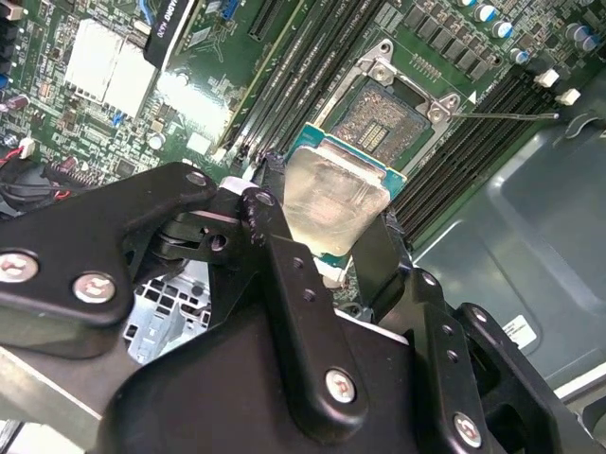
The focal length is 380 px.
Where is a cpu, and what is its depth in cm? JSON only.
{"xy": [332, 200], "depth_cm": 14.7}
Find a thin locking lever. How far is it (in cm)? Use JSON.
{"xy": [510, 114], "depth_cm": 23.9}
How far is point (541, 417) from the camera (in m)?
0.084
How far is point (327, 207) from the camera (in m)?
0.149
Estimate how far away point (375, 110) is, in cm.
23.8
